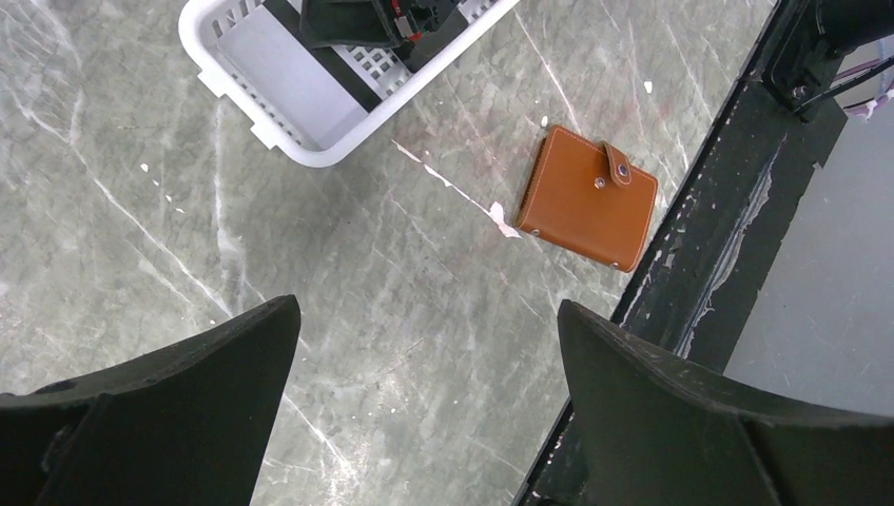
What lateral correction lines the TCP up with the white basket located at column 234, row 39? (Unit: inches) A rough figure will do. Left: 5 inches.
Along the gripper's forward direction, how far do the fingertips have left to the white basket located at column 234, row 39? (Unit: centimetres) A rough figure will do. 18 centimetres.
